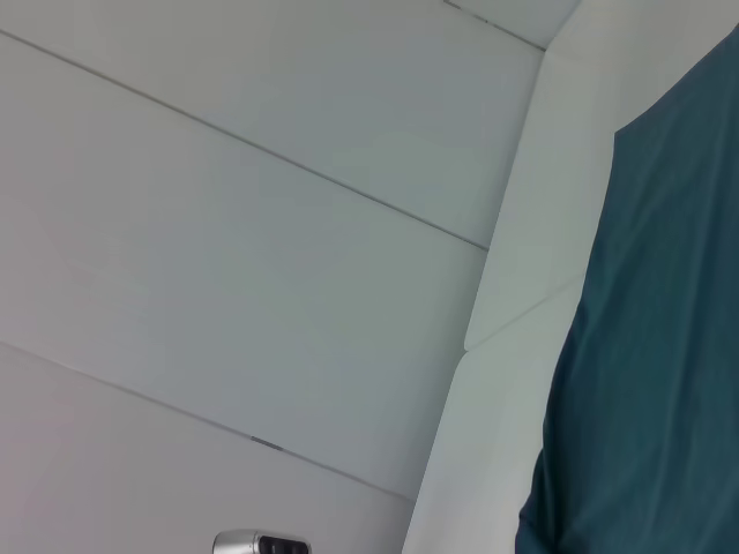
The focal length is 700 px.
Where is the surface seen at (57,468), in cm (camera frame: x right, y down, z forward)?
(-40.5, 23.9, 89.7)

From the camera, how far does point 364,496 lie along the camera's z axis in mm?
960

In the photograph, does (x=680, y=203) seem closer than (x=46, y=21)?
Yes

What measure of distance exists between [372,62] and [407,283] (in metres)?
0.380

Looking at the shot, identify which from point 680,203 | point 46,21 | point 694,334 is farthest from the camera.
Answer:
point 46,21

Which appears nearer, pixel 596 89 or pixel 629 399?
pixel 629 399

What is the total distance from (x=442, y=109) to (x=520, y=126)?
13.7 cm

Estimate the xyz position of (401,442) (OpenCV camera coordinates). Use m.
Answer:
(0.035, 0.231, 0.991)

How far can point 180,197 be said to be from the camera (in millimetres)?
1027

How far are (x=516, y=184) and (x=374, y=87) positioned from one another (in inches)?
11.24

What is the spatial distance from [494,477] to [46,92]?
0.829 meters

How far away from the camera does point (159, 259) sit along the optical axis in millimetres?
996

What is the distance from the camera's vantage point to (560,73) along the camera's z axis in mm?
1088

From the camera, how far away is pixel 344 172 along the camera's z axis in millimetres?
1090

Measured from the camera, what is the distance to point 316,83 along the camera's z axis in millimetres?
1124

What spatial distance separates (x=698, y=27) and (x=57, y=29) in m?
0.884

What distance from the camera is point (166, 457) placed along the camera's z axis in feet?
3.037

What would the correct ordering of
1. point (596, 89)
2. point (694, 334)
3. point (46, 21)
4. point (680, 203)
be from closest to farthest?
point (694, 334)
point (680, 203)
point (596, 89)
point (46, 21)

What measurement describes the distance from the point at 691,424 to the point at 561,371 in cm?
18.3

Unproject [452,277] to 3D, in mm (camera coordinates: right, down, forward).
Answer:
(117, -3, 1076)

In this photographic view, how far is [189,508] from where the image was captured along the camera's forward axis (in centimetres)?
91.4

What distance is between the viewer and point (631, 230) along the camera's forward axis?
619 millimetres

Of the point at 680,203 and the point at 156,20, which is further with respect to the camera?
the point at 156,20
